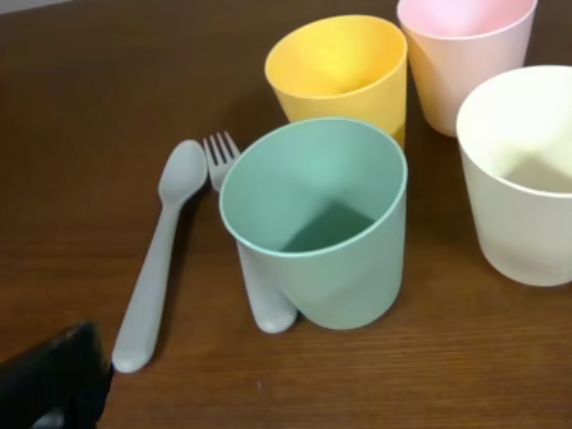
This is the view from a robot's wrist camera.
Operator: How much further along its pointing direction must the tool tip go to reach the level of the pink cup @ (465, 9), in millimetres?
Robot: 252
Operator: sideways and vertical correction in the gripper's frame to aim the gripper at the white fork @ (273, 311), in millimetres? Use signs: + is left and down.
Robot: +37, +103
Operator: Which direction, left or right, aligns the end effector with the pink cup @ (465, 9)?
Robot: right
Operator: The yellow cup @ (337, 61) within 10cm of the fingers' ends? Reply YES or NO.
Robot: NO.
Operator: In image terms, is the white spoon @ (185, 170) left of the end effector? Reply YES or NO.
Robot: YES.
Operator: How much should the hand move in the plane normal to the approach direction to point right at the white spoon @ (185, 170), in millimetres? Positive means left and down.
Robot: +109, +74
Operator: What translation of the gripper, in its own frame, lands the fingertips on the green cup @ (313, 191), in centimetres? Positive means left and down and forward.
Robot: +1.7, +4.8, +15.0
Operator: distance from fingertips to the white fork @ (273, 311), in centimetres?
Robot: 16.5
